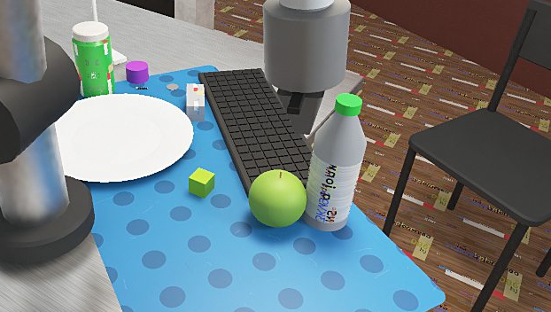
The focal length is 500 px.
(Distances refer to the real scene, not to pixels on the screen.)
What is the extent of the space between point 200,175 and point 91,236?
164mm

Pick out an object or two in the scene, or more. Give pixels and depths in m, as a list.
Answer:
- box (195,103): 0.828 m
- block (201,183): 0.676 m
- bottle (335,166): 0.601 m

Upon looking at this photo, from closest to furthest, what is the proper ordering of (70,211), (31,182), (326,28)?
1. (326,28)
2. (31,182)
3. (70,211)

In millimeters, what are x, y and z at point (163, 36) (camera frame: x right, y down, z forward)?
(-254, -271, 1107)

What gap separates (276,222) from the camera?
2.067 ft

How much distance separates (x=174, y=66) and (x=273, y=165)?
378 mm

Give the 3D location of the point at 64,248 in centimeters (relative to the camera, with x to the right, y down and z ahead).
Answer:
(-25.1, 11.0, 57.6)

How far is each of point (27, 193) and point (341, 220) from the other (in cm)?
38.5

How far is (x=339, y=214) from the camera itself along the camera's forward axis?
0.651 metres

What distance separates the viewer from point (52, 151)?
53.7cm

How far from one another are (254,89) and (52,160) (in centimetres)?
45.0

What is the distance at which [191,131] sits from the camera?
0.793m

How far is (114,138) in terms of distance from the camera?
0.773 m

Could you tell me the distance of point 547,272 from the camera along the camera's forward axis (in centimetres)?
182.4

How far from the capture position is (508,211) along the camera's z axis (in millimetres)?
1366

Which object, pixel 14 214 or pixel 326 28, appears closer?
pixel 326 28

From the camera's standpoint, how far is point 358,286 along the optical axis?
59.8cm
